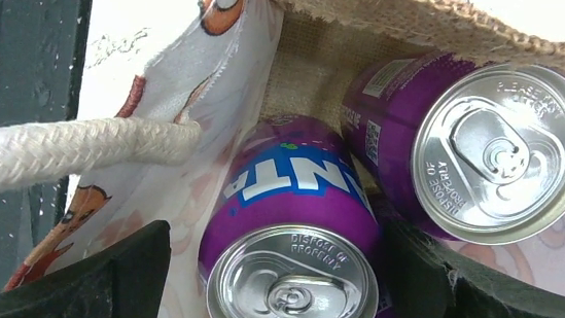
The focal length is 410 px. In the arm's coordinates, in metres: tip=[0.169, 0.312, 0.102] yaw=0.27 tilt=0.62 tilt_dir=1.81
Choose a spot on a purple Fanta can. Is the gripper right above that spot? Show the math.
Purple Fanta can: pixel (291, 234)
Spot straight below the gripper: (276, 226)
Gap right in the picture ≈ 0.004 m
Gap up in the picture ≈ 0.012 m
Picture right, in the arm's axes = (cos(yaw), sin(yaw)) = (cos(0.27), sin(0.27)) = (0.964, 0.267)
Picture up, in the arm's axes = (-sin(yaw), cos(yaw)) = (-0.267, 0.964)
Move = gap right · picture right + gap up · picture up = 0.004 · (0.964, 0.267) + 0.012 · (-0.267, 0.964) = (0.001, 0.013) m
New position = tip + move = (0.169, 0.312) + (0.001, 0.013) = (0.170, 0.325) m
Distance to move = √(0.001² + 0.013²) = 0.013 m
Lined up (within 0.02 m)? 0.013 < 0.02, so yes
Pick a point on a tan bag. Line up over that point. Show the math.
Tan bag: pixel (351, 15)
Spot straight below the gripper: (276, 226)
Gap right in the picture ≈ 0.017 m
Gap up in the picture ≈ 0.067 m
Picture right, in the arm's axes = (cos(yaw), sin(yaw)) = (cos(0.27), sin(0.27)) = (0.964, 0.267)
Picture up, in the arm's axes = (-sin(yaw), cos(yaw)) = (-0.267, 0.964)
Move = gap right · picture right + gap up · picture up = 0.017 · (0.964, 0.267) + 0.067 · (-0.267, 0.964) = (-0.002, 0.069) m
New position = tip + move = (0.169, 0.312) + (-0.002, 0.069) = (0.167, 0.381) m
Distance to move = √((-0.002)² + 0.069²) = 0.069 m
Lined up before the move (within 0.02 m)? 0.069 ≥ 0.02, so no
